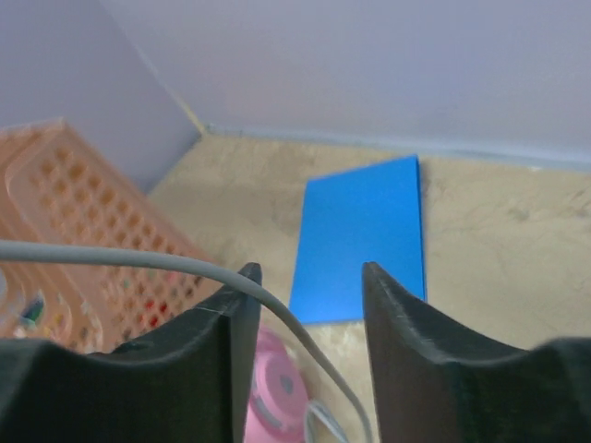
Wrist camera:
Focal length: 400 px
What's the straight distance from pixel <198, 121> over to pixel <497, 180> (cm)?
They're about 71.9 cm apart.
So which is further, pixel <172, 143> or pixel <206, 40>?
Pixel <172, 143> is the more distant one.
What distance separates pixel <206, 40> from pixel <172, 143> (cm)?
Around 32.6 cm, point to point.
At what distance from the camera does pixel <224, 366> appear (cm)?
Depth: 9.0 cm.
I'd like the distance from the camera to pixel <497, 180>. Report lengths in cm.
Approximately 45.3 cm.
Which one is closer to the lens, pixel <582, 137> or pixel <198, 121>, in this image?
Looks like pixel <582, 137>.
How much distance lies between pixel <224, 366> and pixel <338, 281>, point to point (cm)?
The distance is about 37.8 cm.
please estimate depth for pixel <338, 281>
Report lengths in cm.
Approximately 46.1 cm.
